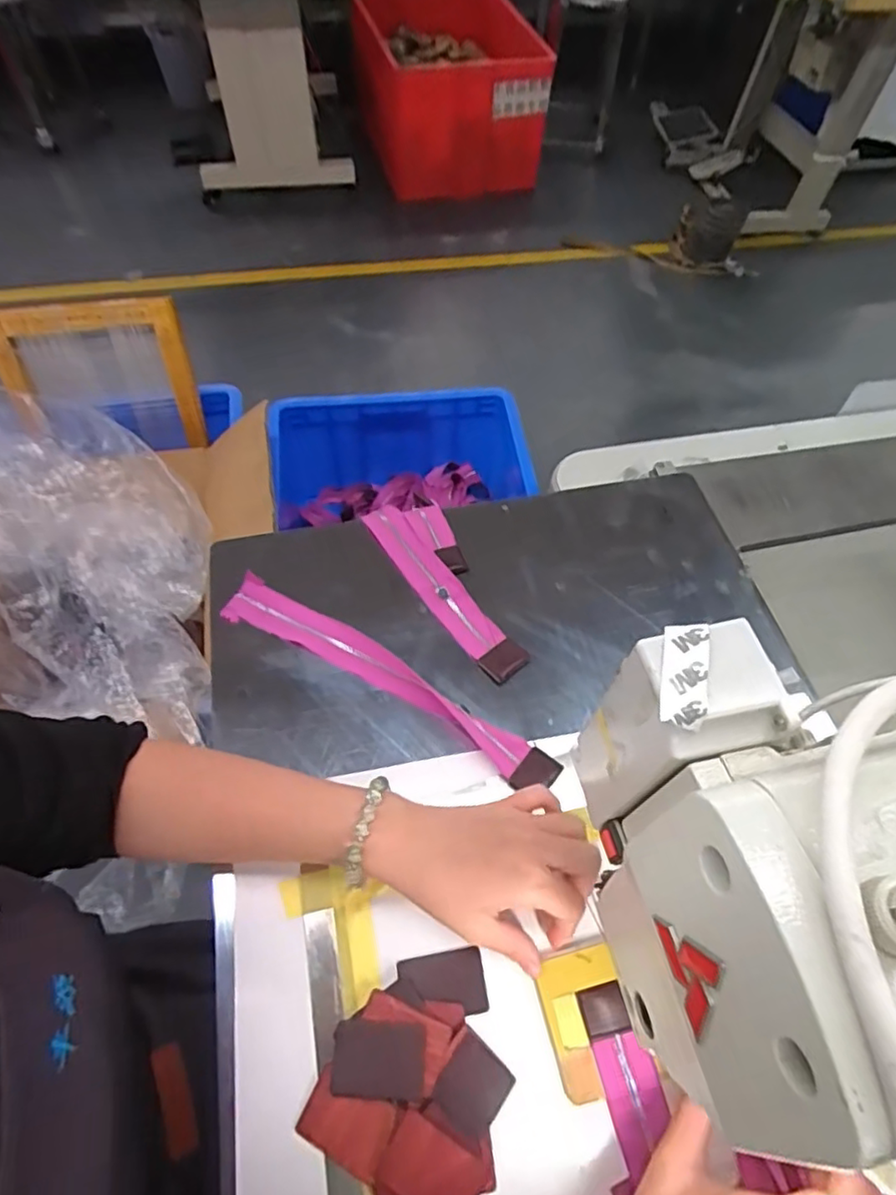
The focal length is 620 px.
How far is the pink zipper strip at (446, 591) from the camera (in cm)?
52.7
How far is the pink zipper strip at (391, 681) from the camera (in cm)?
48.4
